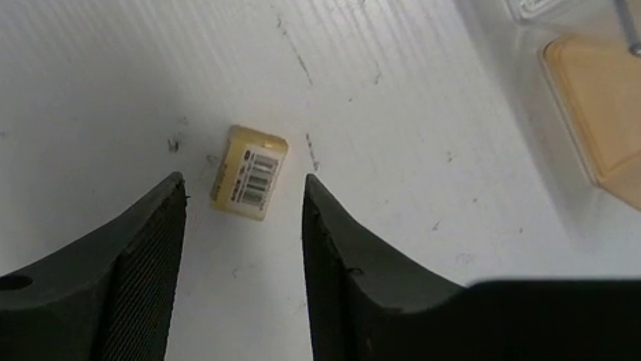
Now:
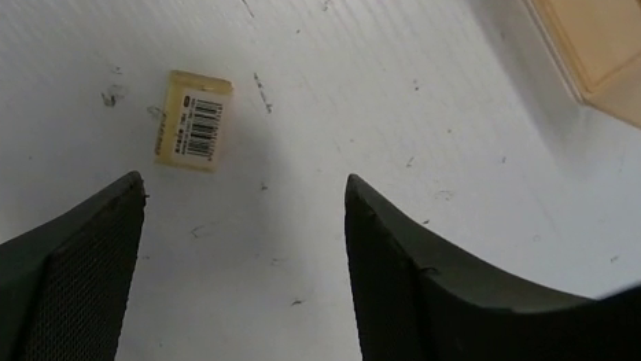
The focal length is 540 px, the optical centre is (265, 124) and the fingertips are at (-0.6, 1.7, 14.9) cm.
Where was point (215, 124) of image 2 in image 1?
[270, 177]
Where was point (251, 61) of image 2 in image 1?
[306, 122]
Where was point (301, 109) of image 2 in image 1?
[345, 169]
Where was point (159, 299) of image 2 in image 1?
[195, 332]
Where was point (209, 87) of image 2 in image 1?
[268, 144]
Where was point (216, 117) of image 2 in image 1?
[271, 171]
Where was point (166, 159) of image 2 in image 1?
[221, 205]
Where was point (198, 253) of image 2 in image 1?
[235, 291]
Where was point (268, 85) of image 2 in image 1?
[317, 145]
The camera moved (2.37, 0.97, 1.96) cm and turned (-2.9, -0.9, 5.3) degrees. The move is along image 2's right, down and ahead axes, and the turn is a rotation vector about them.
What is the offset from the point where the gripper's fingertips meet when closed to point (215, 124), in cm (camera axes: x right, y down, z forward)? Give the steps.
In image 1: (270, 177)
Lens distortion: small
With the camera's turn undone = (270, 177) rotated by (2.9, 0.9, -5.3) degrees = (282, 148)
Shift in x = 282 - 215 = 67 px
Pixels from centre = 282 - 265 = 17 px
Depth = (focal length * move right - pixels from centre * move ahead) / shift = (540 * 2.37 - 17 * 1.96) / 67 = (1279.8 - 33.32) / 67 = 1246.48 / 67 = 18.6 cm
Right of the camera = (x - centre x) * depth / focal length = (215 - 265) * 18.6 / 540 = -1.7 cm
Down from the camera = (y - centre y) * depth / focal length = (124 - 124) * 18.6 / 540 = 0.0 cm
Offset = (right, down, depth) - fingertips = (-1.7, 0.0, 18.6) - (-0.6, 1.7, 14.9) = (-1.1, -1.7, 3.7) cm
Is that point where the fingertips would close? no
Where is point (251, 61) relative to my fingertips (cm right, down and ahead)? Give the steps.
In image 1: (306, 122)
Lens distortion: small
With the camera's turn undone = (306, 122) rotated by (2.9, 0.9, -5.3) degrees = (313, 90)
Shift in x = 313 - 251 = 62 px
Pixels from centre = 313 - 265 = 48 px
Depth = (focal length * move right - pixels from centre * move ahead) / shift = (540 * 2.37 - 48 * 1.96) / 62 = (1279.8 - 94.08) / 62 = 1185.72 / 62 = 19.1 cm
Right of the camera = (x - centre x) * depth / focal length = (251 - 265) * 19.1 / 540 = -0.5 cm
Down from the camera = (y - centre y) * depth / focal length = (61 - 124) * 19.1 / 540 = -2.2 cm
Offset = (right, down, depth) - fingertips = (-0.5, -2.2, 19.1) - (-0.6, 1.7, 14.9) = (0.1, -3.9, 4.2) cm
Is that point where the fingertips would close? no
